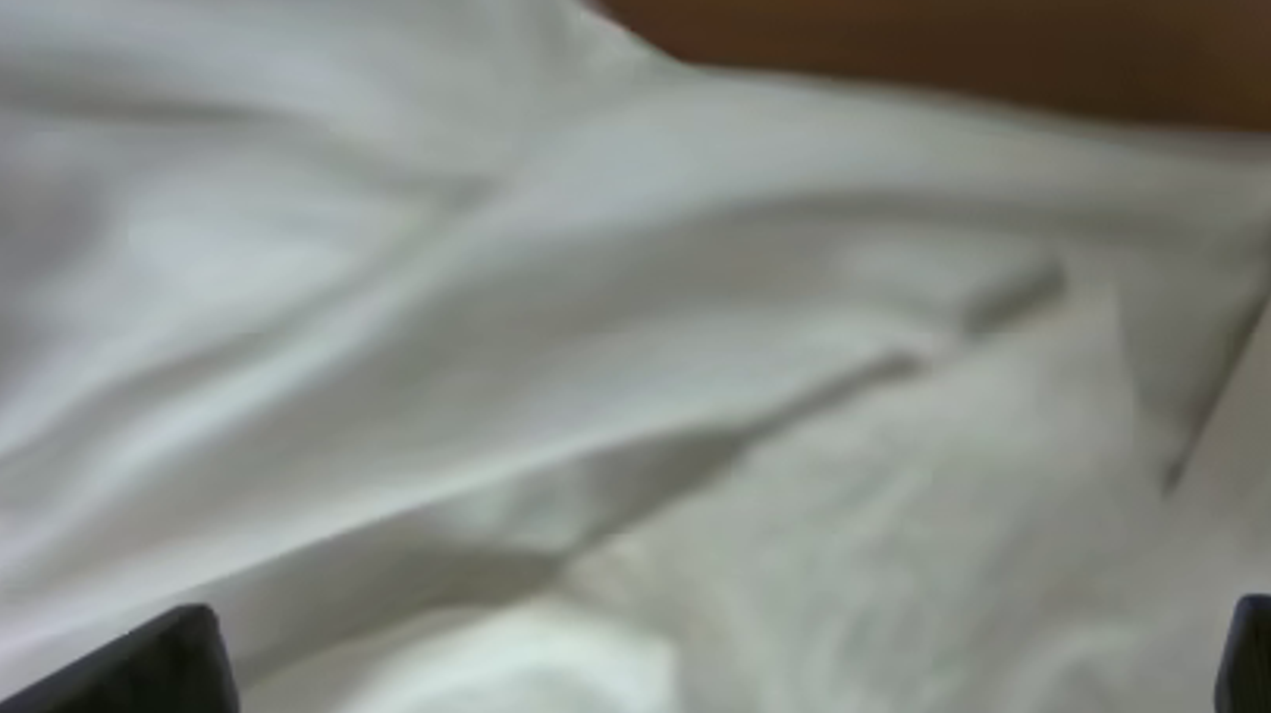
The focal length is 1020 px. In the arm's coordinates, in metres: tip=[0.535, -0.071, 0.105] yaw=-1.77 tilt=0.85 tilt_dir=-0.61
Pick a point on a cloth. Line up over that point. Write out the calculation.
Cloth: pixel (296, 296)
Where the gripper would land: (478, 634)
Offset right in the picture: about -0.040 m
Offset up in the picture: about 0.062 m
Picture right, in the arm's axes = (cos(yaw), sin(yaw)) = (cos(-1.77), sin(-1.77)) = (-0.198, -0.980)
Picture up, in the arm's axes = (-sin(yaw), cos(yaw)) = (0.980, -0.198)
Move = offset right * picture right + offset up * picture up = -0.040 * (-0.198, -0.980) + 0.062 * (0.980, -0.198) = (0.069, 0.027) m
New position = tip + move = (0.535, -0.071) + (0.069, 0.027) = (0.604, -0.044) m
Distance to move = sqrt(0.069^2 + 0.027^2) = 0.074 m
Lined up before moving (within 0.02 m)? 0.074 >= 0.02, so no
